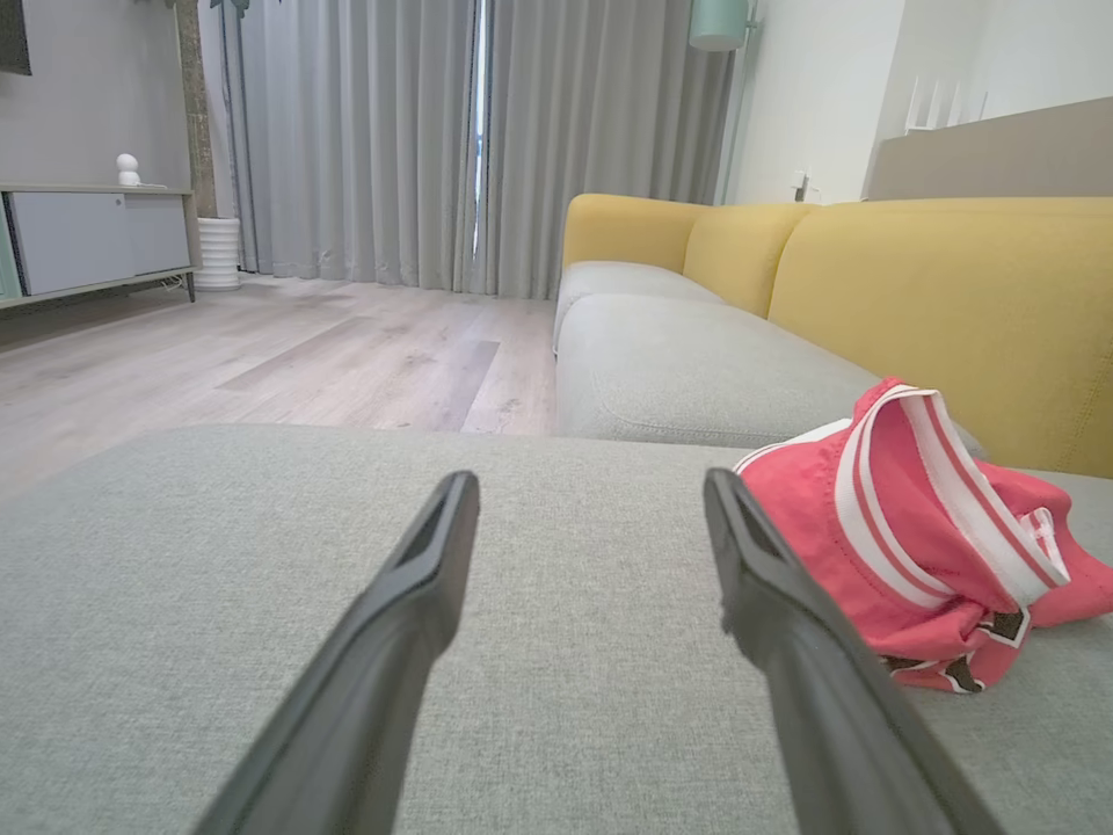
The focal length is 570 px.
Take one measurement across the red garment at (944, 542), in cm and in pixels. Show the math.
Real span ≈ 14.1 cm
Opposite edges: (854, 415), (1018, 647)
Span in pixels = √((1018 - 854)² + (647 - 415)²) = 284 px
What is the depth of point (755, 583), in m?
0.083
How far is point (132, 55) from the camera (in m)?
2.487
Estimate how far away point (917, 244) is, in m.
1.053
